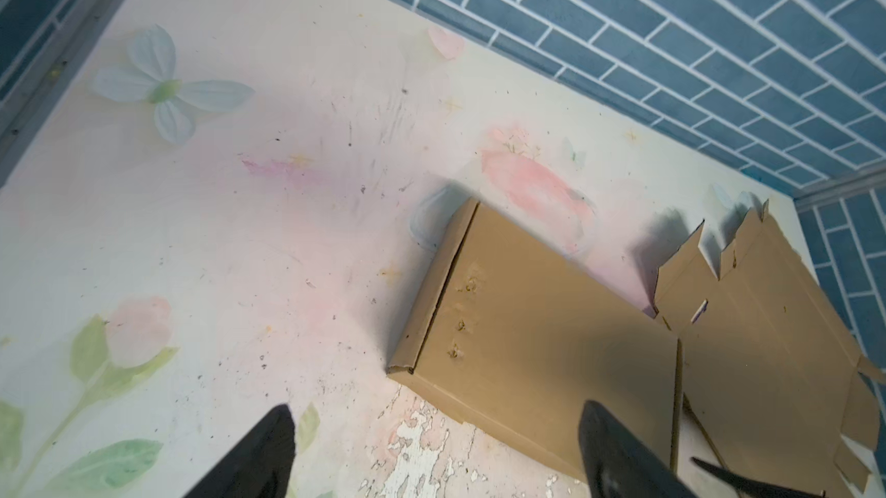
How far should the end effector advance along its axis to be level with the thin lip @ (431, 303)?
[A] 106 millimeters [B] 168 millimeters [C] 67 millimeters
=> B
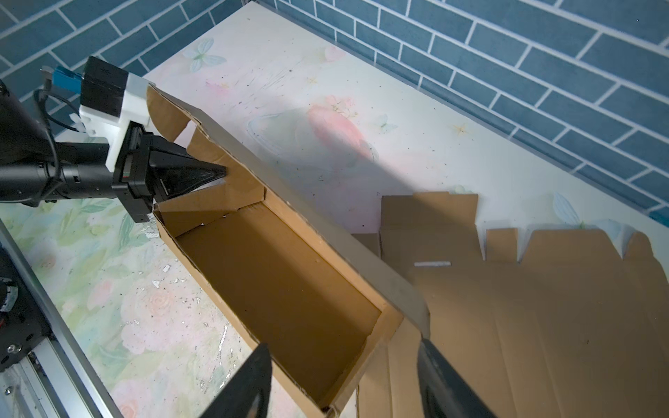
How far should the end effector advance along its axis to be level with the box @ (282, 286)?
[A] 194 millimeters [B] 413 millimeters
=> A
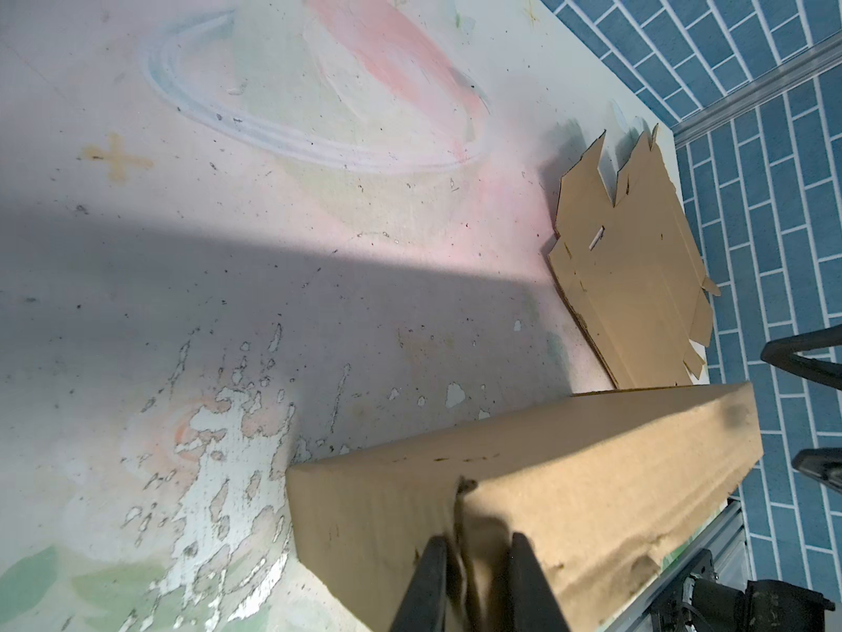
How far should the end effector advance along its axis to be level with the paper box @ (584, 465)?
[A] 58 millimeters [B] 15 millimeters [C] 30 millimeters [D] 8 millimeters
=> C
